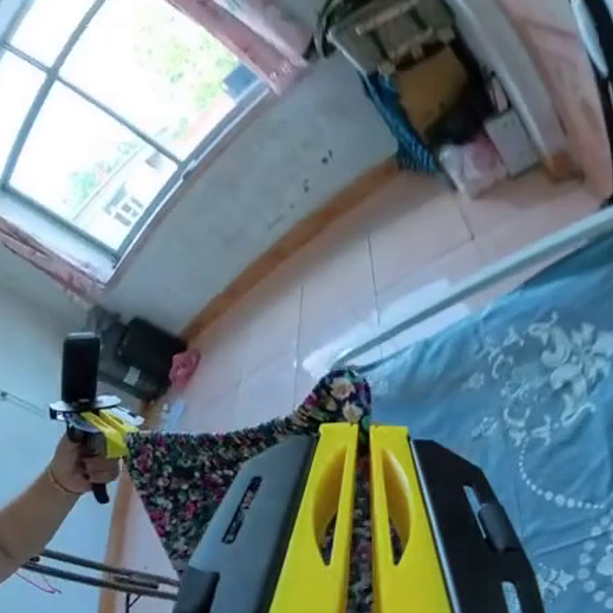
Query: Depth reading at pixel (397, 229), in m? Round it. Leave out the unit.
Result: 2.1
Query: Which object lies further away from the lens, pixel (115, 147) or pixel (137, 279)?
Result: pixel (137, 279)
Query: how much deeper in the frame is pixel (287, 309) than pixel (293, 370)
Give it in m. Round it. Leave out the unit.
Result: 0.4
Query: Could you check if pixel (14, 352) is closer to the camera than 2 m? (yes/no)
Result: no
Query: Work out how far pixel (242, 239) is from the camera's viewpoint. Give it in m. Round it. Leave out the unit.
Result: 2.9
